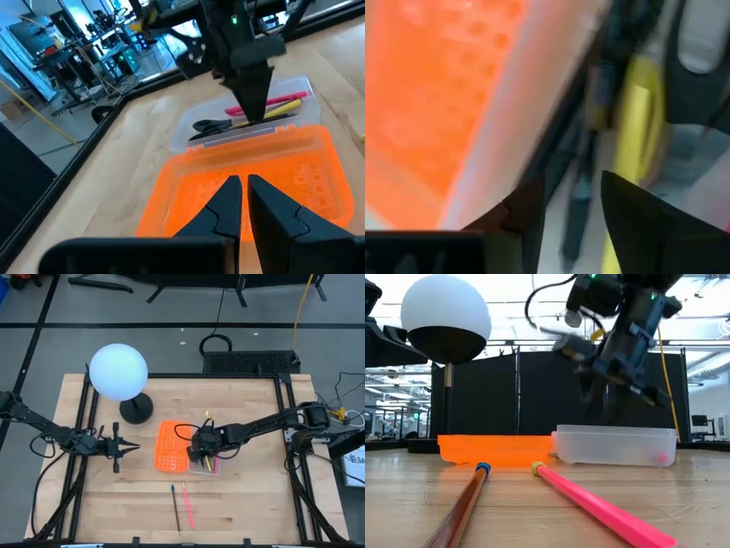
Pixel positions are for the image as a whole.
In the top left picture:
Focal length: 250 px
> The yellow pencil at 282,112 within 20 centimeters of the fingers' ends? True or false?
false
